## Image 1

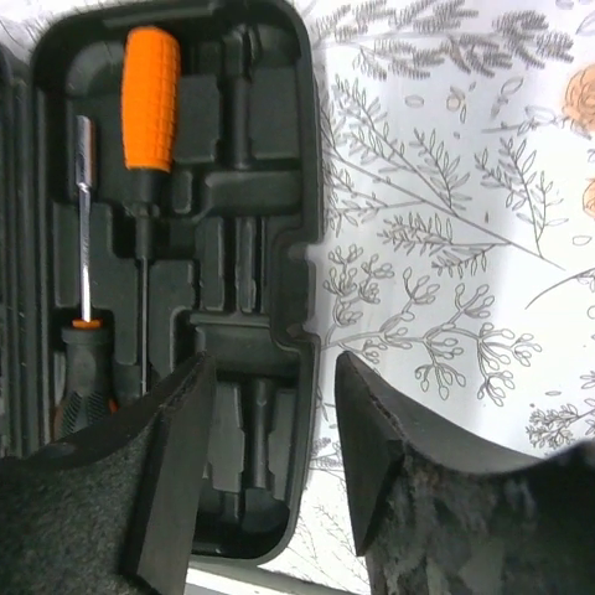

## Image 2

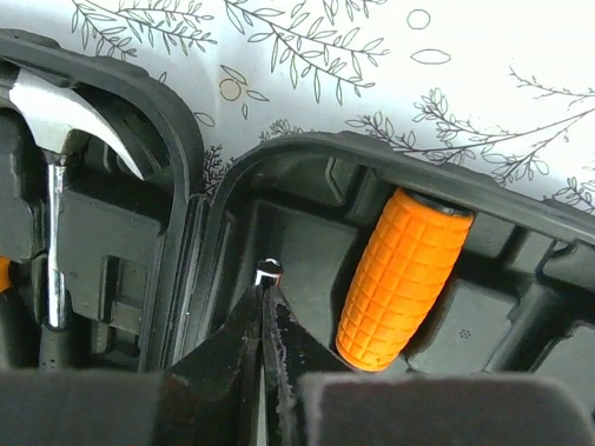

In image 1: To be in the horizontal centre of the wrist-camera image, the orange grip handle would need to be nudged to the right.
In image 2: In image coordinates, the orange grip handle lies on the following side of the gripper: right.
